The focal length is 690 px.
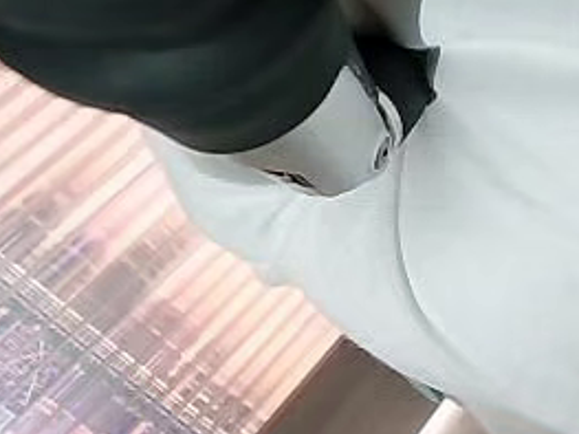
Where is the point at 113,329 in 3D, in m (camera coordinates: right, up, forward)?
(-0.399, -0.259, 1.743)

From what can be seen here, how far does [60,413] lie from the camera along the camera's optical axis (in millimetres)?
1721

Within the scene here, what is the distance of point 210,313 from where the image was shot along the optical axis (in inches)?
71.68

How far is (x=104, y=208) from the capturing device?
1.690m

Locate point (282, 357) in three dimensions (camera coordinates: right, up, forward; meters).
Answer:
(-0.011, -0.370, 1.888)

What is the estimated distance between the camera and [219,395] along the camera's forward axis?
184.8 centimetres

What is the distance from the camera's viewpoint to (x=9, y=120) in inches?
61.99

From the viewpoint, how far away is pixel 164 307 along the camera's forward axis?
1780 mm

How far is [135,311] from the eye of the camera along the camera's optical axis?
69.11 inches

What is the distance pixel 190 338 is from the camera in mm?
1813

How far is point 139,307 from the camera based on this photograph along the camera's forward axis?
175.9cm
